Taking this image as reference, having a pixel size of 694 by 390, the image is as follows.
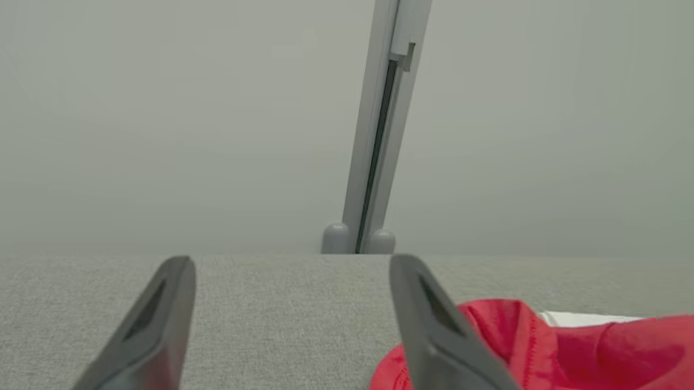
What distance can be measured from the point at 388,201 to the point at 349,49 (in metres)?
0.220

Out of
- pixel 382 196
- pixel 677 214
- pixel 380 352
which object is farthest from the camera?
pixel 677 214

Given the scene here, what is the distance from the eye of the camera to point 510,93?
0.700 meters

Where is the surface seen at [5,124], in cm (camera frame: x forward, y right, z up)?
(58.2, -42.4, 8.9)

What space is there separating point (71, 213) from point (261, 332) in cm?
48.1

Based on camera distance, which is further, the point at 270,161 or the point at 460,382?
the point at 270,161

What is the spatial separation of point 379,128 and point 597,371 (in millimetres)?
495

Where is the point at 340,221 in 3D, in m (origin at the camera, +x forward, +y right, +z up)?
(0.748, -0.011, -0.040)

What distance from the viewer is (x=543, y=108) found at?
2.360ft

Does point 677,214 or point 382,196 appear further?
point 677,214

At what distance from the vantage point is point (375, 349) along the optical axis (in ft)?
0.962

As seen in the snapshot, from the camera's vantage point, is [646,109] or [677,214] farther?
[677,214]

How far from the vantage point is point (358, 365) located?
27.7 cm

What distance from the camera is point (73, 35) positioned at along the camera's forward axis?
0.563m

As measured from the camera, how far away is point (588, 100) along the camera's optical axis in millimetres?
729

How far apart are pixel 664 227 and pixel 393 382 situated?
2.587 ft

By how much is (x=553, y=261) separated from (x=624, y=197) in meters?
0.431

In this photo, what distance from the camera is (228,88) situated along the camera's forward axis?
62.9 cm

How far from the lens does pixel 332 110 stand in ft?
2.208

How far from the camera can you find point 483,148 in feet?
2.383

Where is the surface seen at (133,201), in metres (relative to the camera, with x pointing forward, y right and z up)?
(0.659, -0.294, -0.008)

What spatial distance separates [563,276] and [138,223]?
53.6 cm

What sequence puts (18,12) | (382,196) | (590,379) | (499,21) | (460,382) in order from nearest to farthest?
1. (460,382)
2. (590,379)
3. (18,12)
4. (499,21)
5. (382,196)
